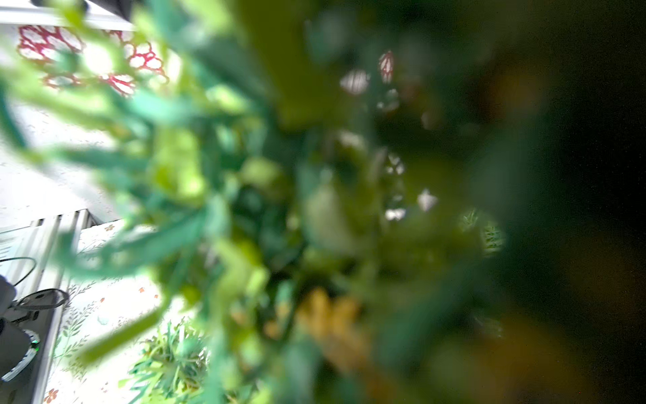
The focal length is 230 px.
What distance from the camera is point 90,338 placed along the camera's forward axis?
0.349m

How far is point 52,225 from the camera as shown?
498 mm

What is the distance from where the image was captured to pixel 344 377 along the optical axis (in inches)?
2.46

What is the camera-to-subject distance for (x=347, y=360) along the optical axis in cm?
6.5

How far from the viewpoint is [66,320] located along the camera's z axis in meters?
0.363

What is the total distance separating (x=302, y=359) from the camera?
6.9 centimetres

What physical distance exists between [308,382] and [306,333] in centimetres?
1.0

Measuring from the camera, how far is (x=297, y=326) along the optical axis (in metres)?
0.058

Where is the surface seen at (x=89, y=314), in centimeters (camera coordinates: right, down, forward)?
(-38.3, 18.1, 37.4)

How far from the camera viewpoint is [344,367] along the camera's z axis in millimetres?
64

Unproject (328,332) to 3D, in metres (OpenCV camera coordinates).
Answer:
(0.002, 0.033, 0.059)

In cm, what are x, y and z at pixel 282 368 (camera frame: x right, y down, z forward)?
(-0.9, 3.9, 5.5)

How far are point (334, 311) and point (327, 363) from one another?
0.014m

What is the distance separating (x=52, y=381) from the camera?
1.011ft
